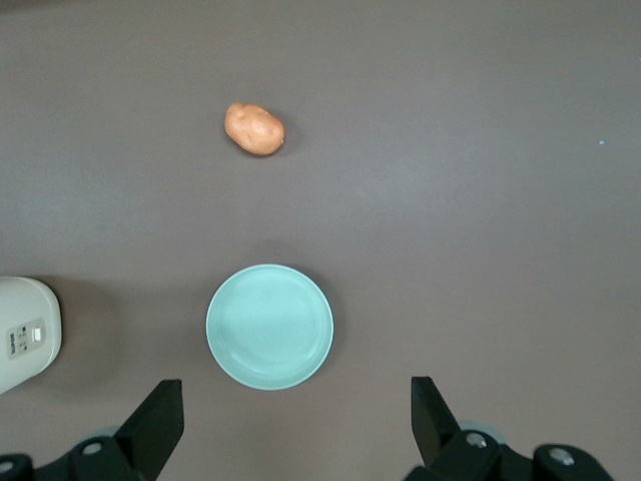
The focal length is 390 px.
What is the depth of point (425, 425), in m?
0.116
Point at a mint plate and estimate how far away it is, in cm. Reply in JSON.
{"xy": [269, 327], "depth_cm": 62.1}
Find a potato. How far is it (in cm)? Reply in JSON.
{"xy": [254, 129], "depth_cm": 55.9}
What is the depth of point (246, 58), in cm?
60.6
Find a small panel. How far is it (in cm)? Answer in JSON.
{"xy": [27, 339], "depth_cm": 53.9}
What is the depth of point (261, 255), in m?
0.622
